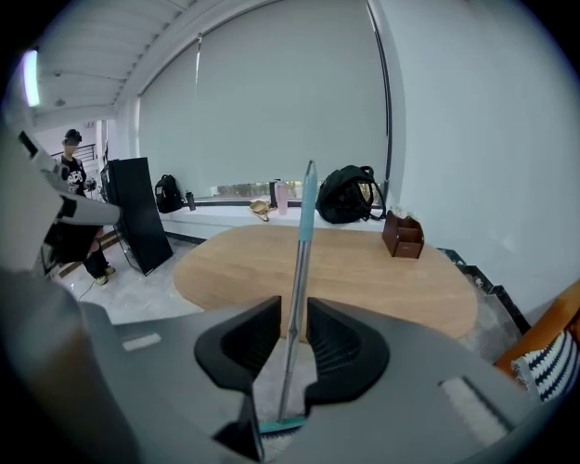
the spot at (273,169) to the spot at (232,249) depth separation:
567 mm
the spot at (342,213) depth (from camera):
810 mm
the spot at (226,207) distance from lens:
1426 mm
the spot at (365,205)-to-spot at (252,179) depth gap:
390 mm
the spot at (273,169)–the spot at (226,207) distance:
687 mm
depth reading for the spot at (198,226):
1379 mm
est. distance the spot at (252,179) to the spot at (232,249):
854 mm
